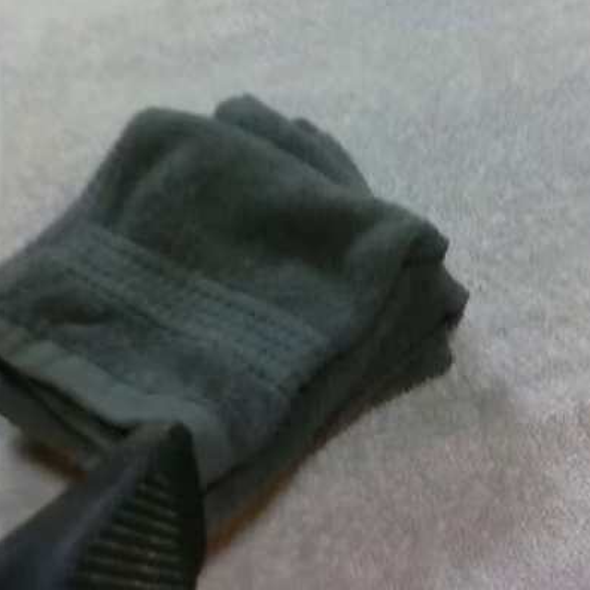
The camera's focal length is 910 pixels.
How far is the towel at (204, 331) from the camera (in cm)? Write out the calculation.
Real span ~ 16.6 cm
Edge pixels: (81, 461), (358, 172)
Span in pixels = sqrt((358 - 81)**2 + (461 - 172)**2) = 400 px
Depth = focal length * real span / span in pixels = 910 * 16.6 / 400 = 37.8 cm
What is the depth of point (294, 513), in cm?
34.3
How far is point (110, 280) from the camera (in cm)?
35.7
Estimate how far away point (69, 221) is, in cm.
38.0
